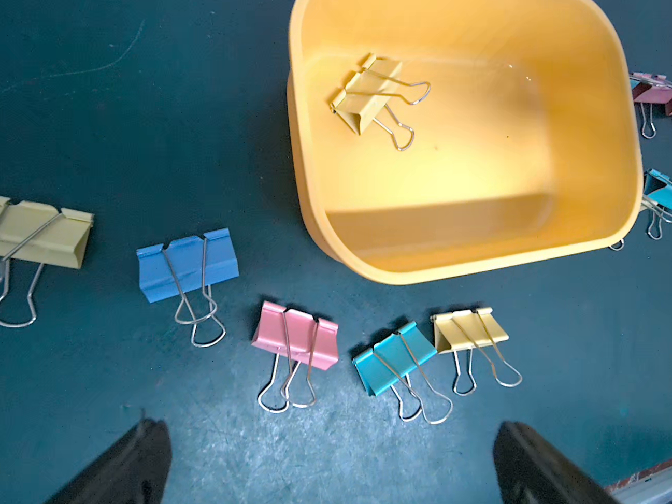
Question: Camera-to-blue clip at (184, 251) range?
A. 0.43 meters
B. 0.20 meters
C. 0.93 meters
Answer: B. 0.20 meters

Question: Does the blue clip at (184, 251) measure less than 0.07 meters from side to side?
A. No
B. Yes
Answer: B. Yes

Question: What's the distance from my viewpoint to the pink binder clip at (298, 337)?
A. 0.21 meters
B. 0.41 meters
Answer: A. 0.21 meters

